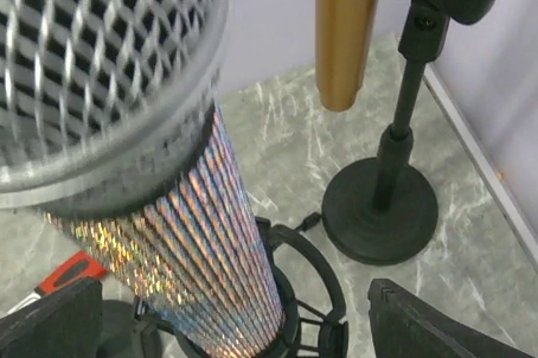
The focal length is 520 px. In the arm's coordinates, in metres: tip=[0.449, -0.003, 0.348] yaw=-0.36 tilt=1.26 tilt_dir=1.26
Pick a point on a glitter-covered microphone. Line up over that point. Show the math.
Glitter-covered microphone: pixel (14, 58)
Spot straight below the gripper: (232, 287)
Offset right in the picture ≈ -0.005 m
Offset up in the picture ≈ 0.000 m
Picture right, in the arm's axes = (cos(yaw), sin(yaw)) = (cos(-0.36), sin(-0.36)) = (0.936, -0.352)
Picture up, in the arm's axes = (-sin(yaw), cos(yaw)) = (0.352, 0.936)
Move = offset right * picture right + offset up * picture up = -0.005 * (0.936, -0.352) + 0.000 * (0.352, 0.936) = (-0.005, 0.002) m
Goal = tip + move = (0.449, -0.003) + (-0.005, 0.002) = (0.444, -0.001) m
Distance to move = sqrt((-0.005)^2 + 0.002^2) = 0.005 m
Lined up before moving (within 0.02 m)? 0.005 < 0.02, so yes
